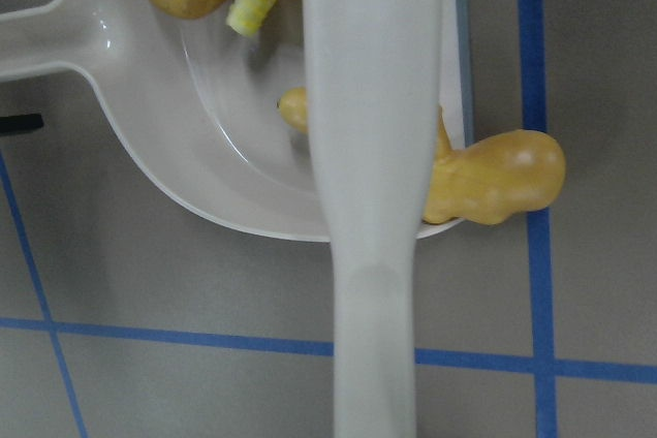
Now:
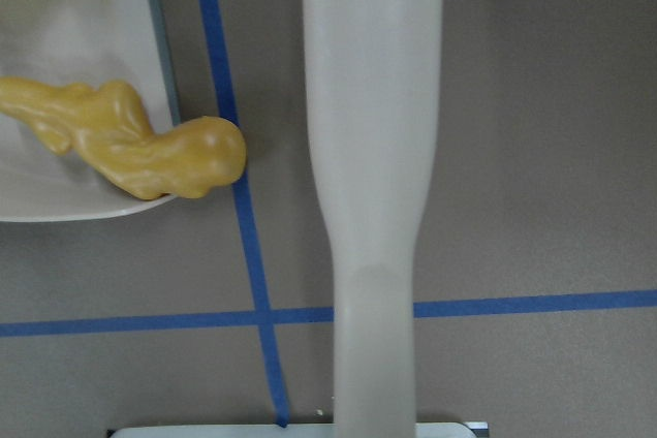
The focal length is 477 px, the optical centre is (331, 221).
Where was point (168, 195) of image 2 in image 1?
[456, 219]
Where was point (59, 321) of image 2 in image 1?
[304, 340]
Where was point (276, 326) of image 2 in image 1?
[558, 379]
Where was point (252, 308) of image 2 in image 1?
[530, 354]
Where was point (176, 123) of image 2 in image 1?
[471, 136]
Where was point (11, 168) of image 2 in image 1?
[280, 183]
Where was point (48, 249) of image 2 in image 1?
[303, 266]
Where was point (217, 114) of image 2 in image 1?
[522, 126]
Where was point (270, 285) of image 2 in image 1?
[558, 330]
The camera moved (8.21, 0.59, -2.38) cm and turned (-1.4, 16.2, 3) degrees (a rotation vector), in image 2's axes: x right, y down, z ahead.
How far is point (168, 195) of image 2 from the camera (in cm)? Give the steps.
Same point in image 1: (456, 219)
Lens distortion: small
With the camera's turn undone = (456, 219) rotated by (1.4, -16.2, -3) degrees = (318, 205)
Parallax in x = 318 − 168 = 150 px
Pixels from centre = 318 − 331 = -13 px
Depth = (focal length × move right − pixels from centre × move ahead) / parallax = (477 × 8.21 − (-13) × (-2.38)) / 150 = (3916.17 − 30.94) / 150 = 3885.23 / 150 = 25.9 cm
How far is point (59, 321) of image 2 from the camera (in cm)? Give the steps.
Same point in image 1: (304, 340)
Lens distortion: small
With the camera's turn undone = (304, 340) rotated by (1.4, -16.2, -3) degrees = (170, 339)
Parallax in x = 170 − 59 = 111 px
Pixels from centre = 170 − 331 = -161 px
Depth = (focal length × move right − pixels from centre × move ahead) / parallax = (477 × 8.21 − (-161) × (-2.38)) / 111 = (3916.17 − 383.18) / 111 = 3532.99 / 111 = 31.8 cm
